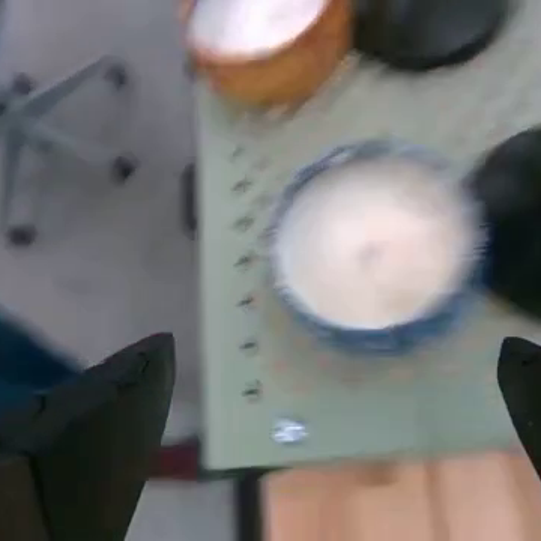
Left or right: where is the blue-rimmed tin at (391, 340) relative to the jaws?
right
